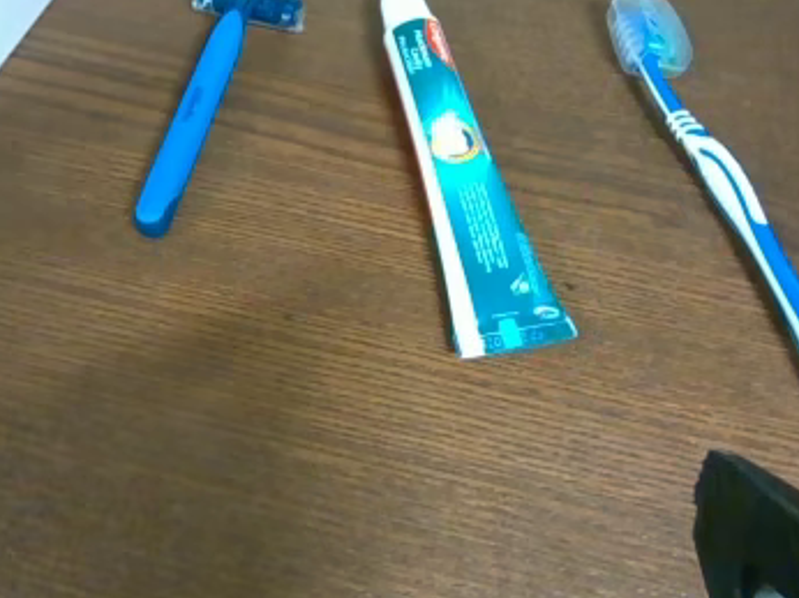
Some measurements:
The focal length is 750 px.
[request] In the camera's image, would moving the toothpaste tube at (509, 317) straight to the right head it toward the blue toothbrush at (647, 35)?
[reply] yes
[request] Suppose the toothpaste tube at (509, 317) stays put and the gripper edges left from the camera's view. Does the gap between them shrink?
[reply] no
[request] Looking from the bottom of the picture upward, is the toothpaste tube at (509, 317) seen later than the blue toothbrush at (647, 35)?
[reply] no
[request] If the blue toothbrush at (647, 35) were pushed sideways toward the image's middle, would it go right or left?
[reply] left
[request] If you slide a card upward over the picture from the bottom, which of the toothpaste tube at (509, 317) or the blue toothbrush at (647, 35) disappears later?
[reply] the blue toothbrush
